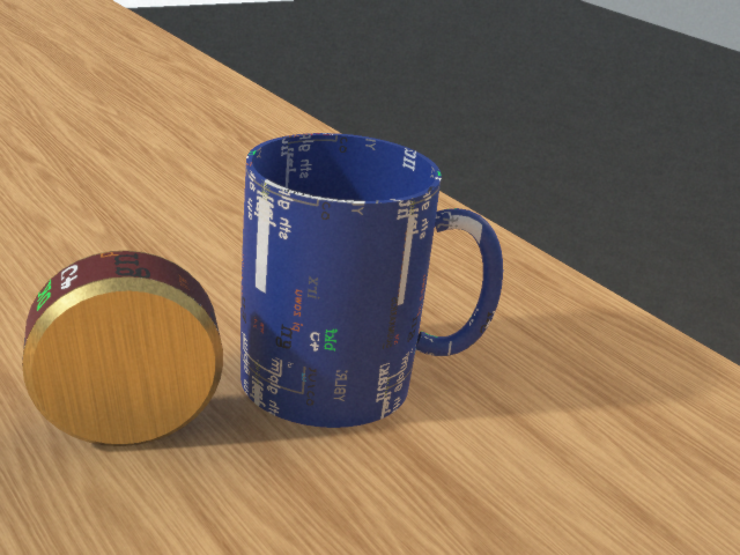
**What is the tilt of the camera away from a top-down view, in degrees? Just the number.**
64

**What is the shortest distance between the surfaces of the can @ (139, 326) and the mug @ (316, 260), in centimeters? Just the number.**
1.8

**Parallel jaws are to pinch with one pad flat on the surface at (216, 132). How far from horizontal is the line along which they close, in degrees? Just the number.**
90

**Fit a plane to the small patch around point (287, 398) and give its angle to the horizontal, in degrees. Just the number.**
87

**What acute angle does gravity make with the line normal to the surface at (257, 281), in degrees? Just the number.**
89

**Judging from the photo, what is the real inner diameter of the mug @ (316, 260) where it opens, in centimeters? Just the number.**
8.6

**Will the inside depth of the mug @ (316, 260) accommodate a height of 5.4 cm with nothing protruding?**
Yes.

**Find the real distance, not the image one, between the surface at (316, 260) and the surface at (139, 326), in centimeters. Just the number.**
8.1

